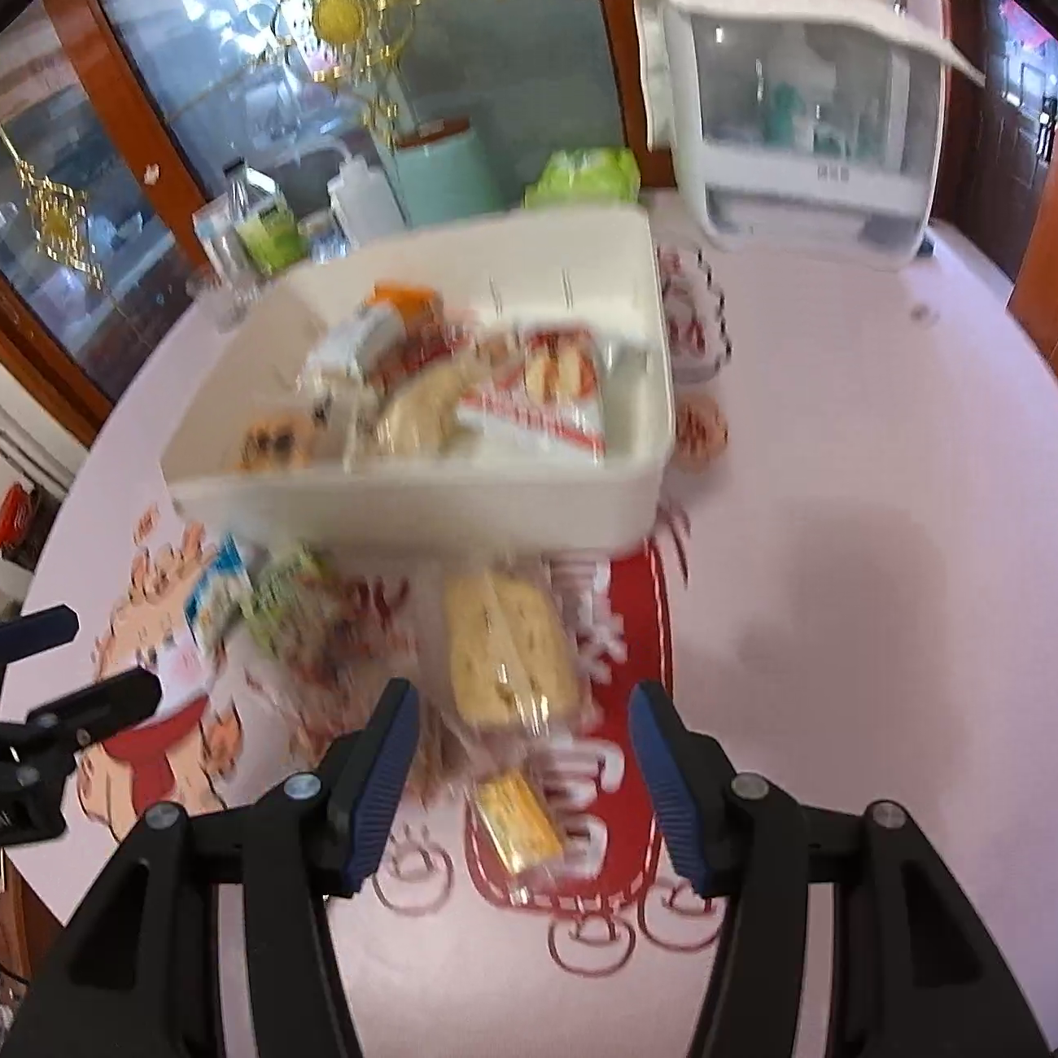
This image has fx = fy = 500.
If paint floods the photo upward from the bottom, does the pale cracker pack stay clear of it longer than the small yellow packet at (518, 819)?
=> Yes.
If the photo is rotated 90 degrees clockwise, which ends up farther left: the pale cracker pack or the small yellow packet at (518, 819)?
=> The small yellow packet.
